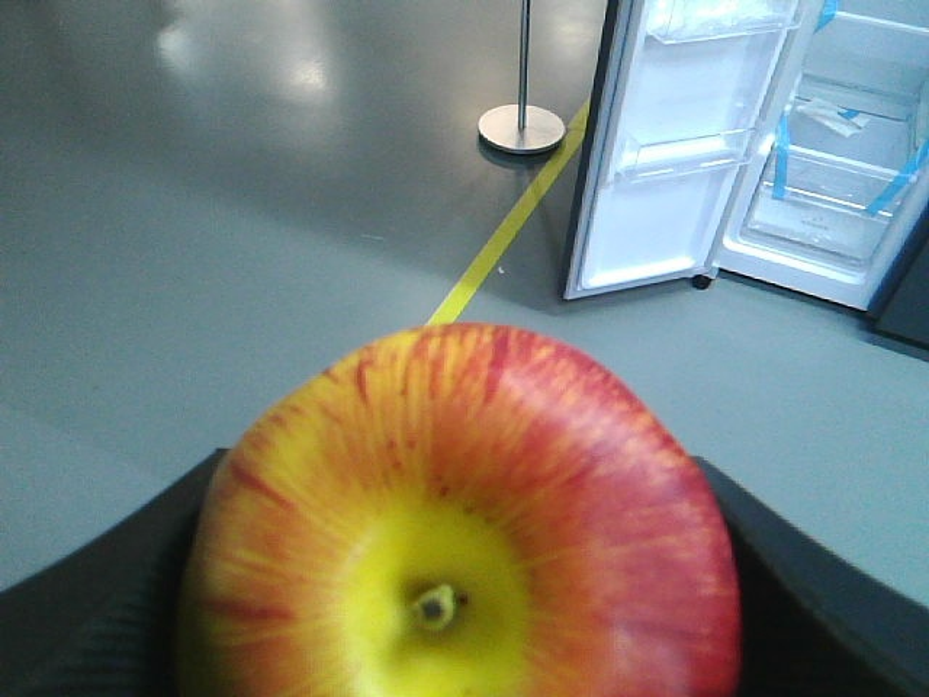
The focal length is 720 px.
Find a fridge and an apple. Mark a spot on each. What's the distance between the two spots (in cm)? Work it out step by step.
Fridge: at (756, 145), depth ~ 147.7 cm
Apple: at (462, 516), depth ~ 8.6 cm
Difference in the image plane ~ 72.0 cm
Depth difference = 147.7 - 8.6 = 139.1 cm
Distance = sqrt(difference in the image plane**2 + depth difference**2) = sqrt(72.0**2 + 139.1**2) = 156.6 cm
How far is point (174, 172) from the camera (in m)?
2.110
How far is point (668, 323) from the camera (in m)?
1.684
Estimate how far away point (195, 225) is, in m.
1.924
